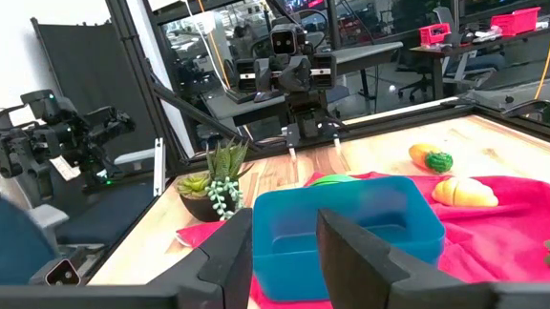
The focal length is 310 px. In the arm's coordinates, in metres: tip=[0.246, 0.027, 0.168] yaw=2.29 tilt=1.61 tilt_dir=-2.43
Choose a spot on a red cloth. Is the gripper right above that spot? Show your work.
Red cloth: at (496, 251)
Going straight down, the gripper lands: below the picture
Gap right in the picture: about 0.191 m
Gap up in the picture: about 0.169 m
Picture right, in the arm's axes = (cos(yaw), sin(yaw)) = (cos(2.29), sin(2.29)) = (-0.659, 0.752)
Picture up, in the arm's axes = (-sin(yaw), cos(yaw)) = (-0.752, -0.659)
Move = gap right * picture right + gap up * picture up = 0.191 * (-0.659, 0.752) + 0.169 * (-0.752, -0.659) = (-0.253, 0.032) m
Goal = tip + move = (0.246, 0.027) + (-0.253, 0.032) = (-0.007, 0.059) m
Length of the move = sqrt((-0.253)^2 + 0.032^2) = 0.255 m
Lined up (within 0.02 m)? 0.255 >= 0.02, so no
